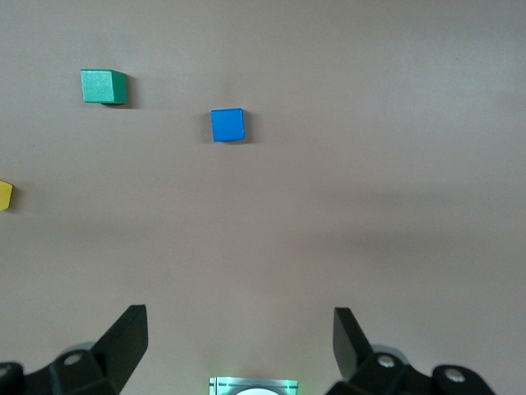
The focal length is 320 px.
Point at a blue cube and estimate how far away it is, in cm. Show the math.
Location: (228, 125)
Endpoints: (227, 108), (229, 141)
Span in the image = √((229 − 227)² + (141 − 108)²) = 33 px
True span ≈ 5.2 cm
Depth = focal length × true span / span in the image = 320 × 5.2 / 33 = 50.4 cm
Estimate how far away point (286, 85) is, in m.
0.54
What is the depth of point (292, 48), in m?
0.53
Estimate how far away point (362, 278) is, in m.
0.64
